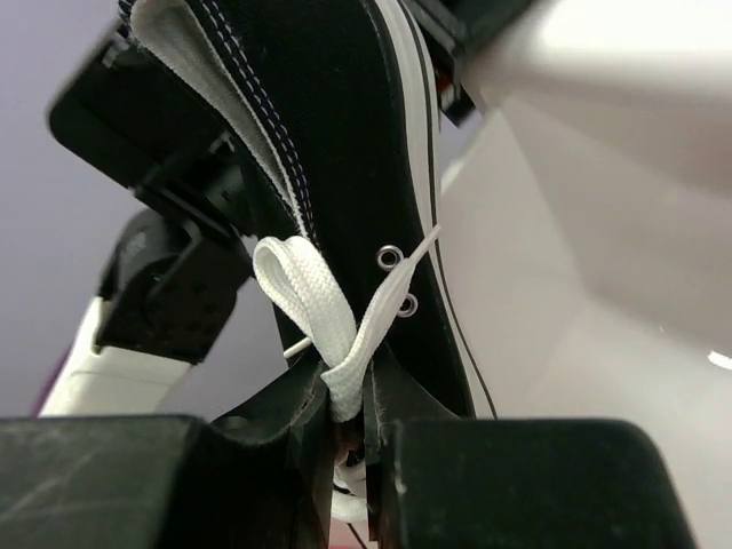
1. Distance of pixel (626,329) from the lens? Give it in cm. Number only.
29.3
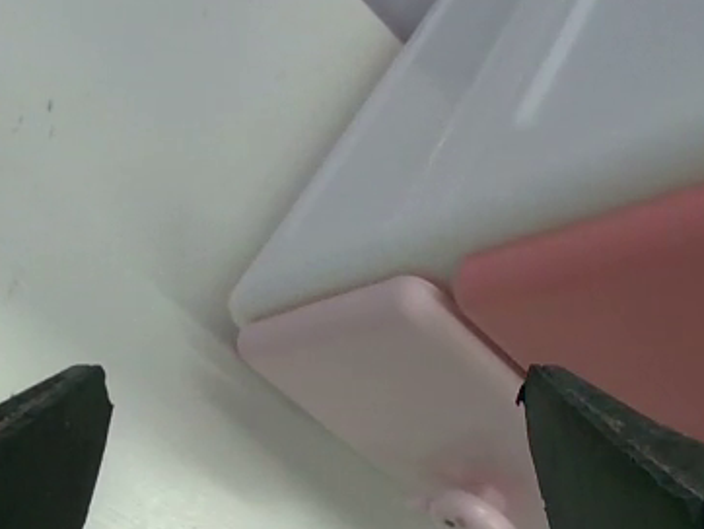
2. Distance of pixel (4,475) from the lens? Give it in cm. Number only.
10.3
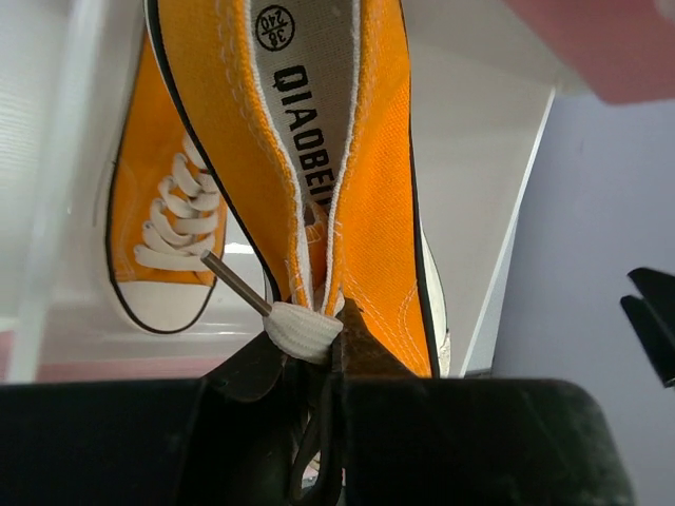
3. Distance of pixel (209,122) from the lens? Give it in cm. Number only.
10.2
